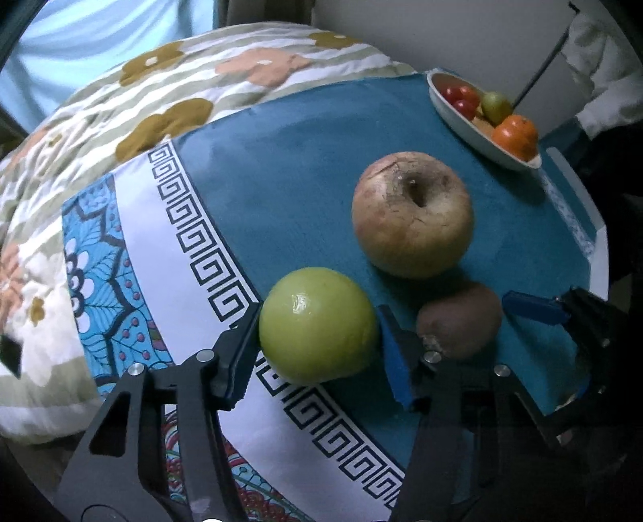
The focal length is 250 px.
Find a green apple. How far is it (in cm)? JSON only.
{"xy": [318, 321], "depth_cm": 8.9}
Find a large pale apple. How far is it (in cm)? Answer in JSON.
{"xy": [412, 205], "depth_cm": 11.1}
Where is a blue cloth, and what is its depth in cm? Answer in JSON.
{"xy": [273, 171], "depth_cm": 17.7}
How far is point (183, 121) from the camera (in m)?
0.44
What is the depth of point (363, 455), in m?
0.10
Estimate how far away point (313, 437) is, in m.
0.11
